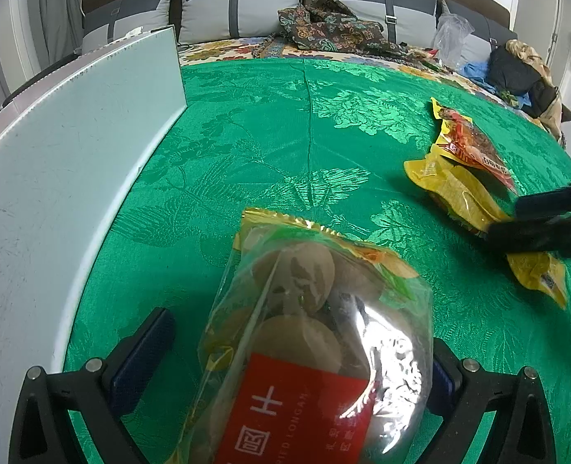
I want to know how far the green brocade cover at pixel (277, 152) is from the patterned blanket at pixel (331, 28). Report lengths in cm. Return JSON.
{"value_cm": 82.8}

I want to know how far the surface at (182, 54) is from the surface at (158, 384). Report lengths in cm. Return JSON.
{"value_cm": 103.0}

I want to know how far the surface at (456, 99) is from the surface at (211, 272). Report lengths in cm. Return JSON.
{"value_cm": 45.8}

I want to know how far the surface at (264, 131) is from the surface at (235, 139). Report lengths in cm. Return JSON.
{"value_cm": 2.6}

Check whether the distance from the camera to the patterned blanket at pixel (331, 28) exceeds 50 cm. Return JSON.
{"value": true}

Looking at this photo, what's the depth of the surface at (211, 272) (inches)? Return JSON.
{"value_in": 5.0}

